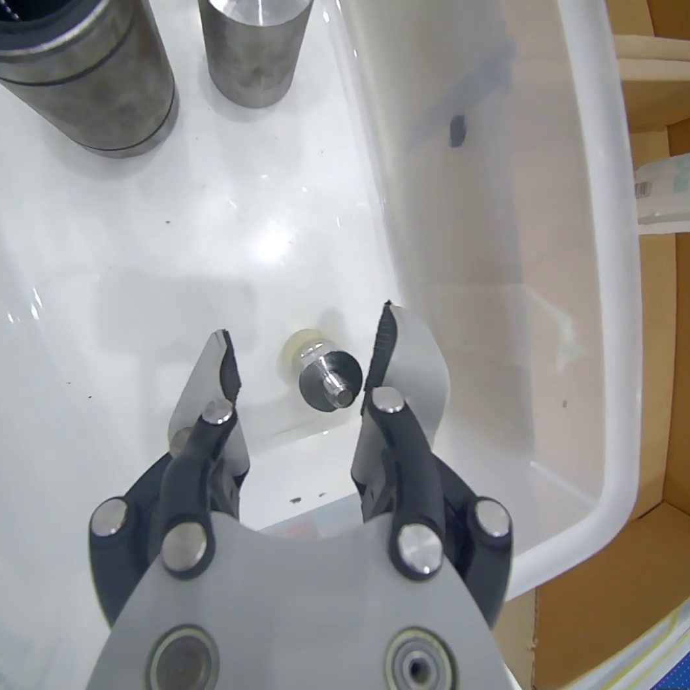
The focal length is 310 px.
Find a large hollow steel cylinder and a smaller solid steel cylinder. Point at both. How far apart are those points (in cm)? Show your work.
Large hollow steel cylinder: pixel (72, 72), depth ≈ 7.8 cm
Smaller solid steel cylinder: pixel (255, 45), depth ≈ 9.9 cm
Offset across the image ≈ 5.2 cm
Depth offset = 9.9 - 7.8 = 2.1 cm
Distance = sqrt(offset across the image^2 + depth offset^2) = sqrt(5.2^2 + 2.1^2) = 5.6 cm
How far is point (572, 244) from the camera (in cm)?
7.6
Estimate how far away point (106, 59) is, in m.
0.08
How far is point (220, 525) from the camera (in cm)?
6.1
